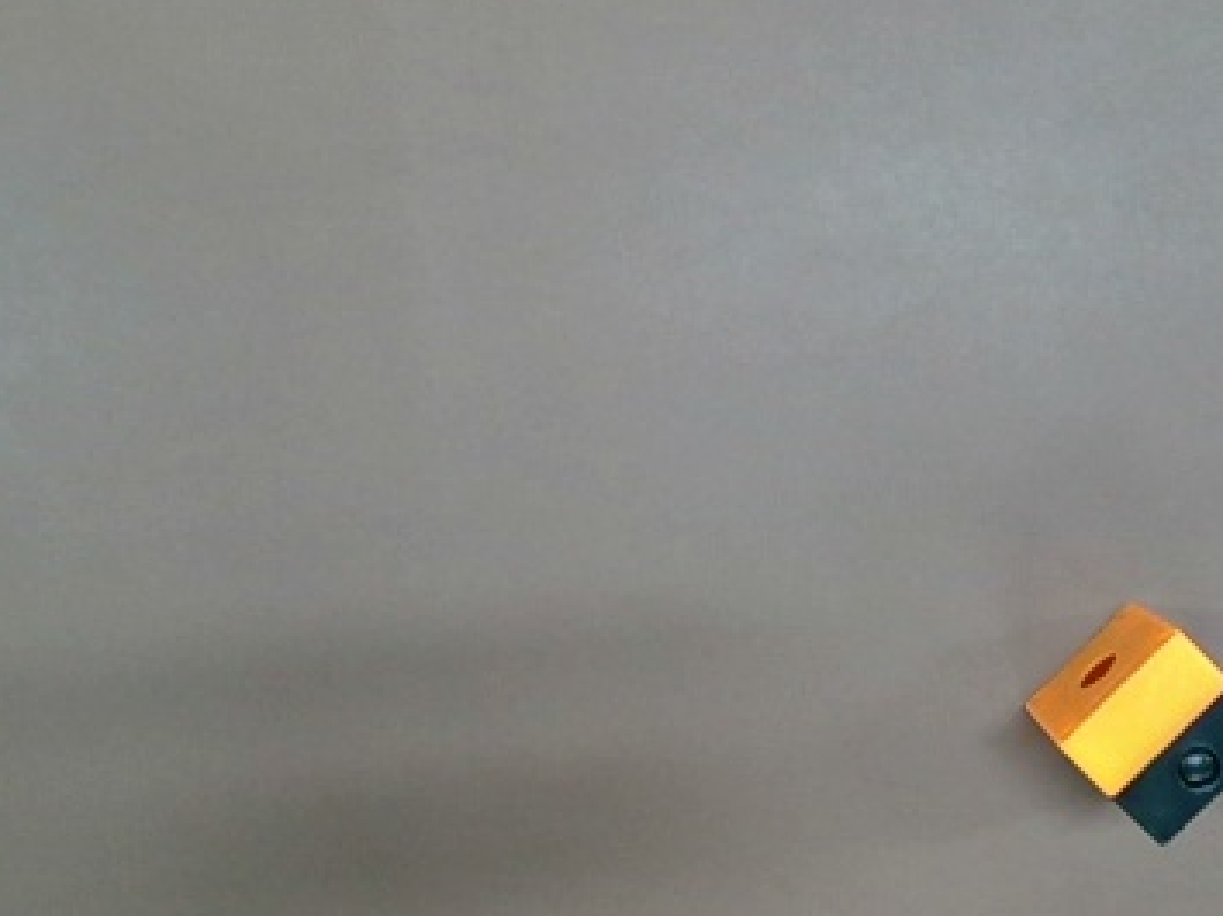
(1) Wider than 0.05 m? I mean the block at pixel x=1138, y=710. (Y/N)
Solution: Y
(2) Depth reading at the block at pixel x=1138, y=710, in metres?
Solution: 0.566 m
